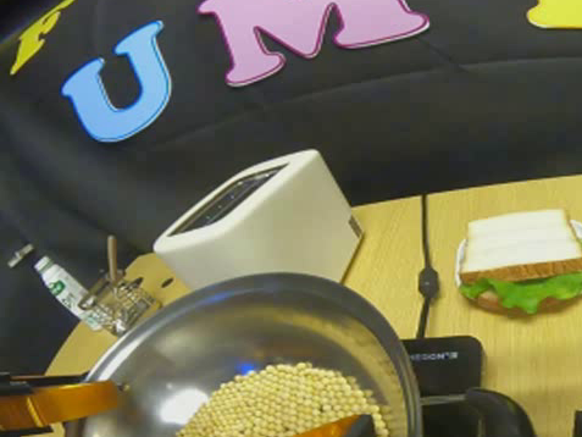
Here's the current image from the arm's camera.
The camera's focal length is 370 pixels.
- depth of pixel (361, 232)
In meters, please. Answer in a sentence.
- The camera is 0.444m from pixel (361, 232).
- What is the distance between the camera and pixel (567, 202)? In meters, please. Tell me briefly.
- Maybe 0.320m.
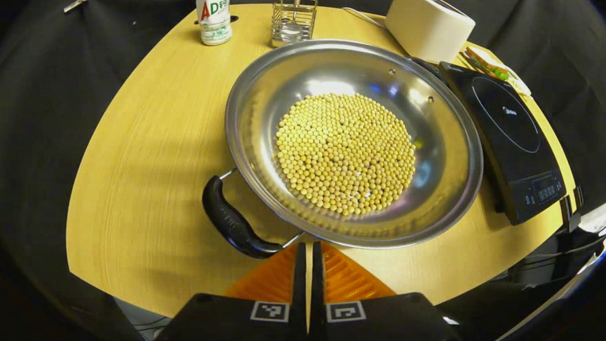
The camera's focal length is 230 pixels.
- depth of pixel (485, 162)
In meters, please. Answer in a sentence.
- The camera is 0.256m from pixel (485, 162).
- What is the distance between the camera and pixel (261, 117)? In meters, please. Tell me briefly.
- Maybe 0.230m.
